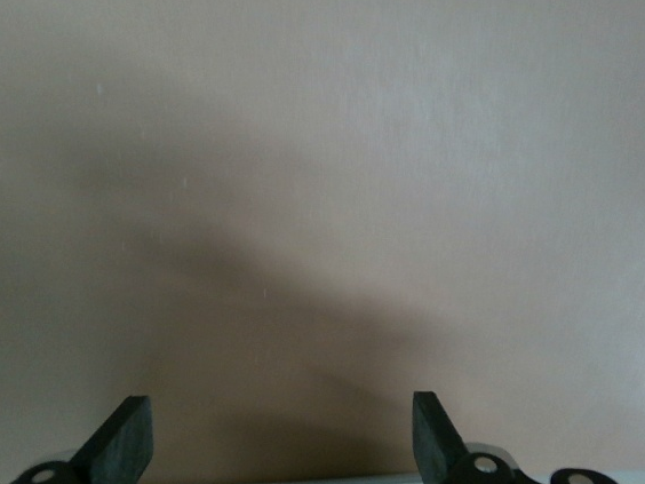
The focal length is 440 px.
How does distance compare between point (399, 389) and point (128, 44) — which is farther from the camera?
point (399, 389)

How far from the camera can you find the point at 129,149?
234 mm

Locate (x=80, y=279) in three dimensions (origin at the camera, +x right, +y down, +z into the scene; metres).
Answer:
(-0.141, 0.022, 0.253)

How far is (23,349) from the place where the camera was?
26.3 centimetres

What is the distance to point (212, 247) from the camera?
0.252m

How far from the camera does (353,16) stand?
22.3 centimetres

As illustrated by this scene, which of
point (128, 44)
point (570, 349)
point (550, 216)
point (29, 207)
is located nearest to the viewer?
point (128, 44)

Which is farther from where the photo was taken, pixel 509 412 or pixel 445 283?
pixel 509 412

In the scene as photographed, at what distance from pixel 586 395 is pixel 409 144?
0.208 m

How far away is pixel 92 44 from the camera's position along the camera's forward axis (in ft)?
0.715

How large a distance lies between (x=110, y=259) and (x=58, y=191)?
46 mm

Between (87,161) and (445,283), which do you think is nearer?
(87,161)

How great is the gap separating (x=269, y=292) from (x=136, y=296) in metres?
0.078

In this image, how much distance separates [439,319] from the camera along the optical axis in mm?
275

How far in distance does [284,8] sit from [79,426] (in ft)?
0.919

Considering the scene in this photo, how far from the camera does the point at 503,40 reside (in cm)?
23.0

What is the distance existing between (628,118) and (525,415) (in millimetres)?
195

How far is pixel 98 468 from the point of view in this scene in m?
0.114

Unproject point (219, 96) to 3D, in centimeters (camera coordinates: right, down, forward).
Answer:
(-5.4, -7.6, 22.9)

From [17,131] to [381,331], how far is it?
0.232 metres

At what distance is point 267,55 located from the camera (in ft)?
0.738

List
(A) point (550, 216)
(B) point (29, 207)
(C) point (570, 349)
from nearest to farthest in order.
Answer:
(B) point (29, 207)
(A) point (550, 216)
(C) point (570, 349)

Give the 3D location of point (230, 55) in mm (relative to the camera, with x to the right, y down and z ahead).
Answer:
(-47, -95, 224)
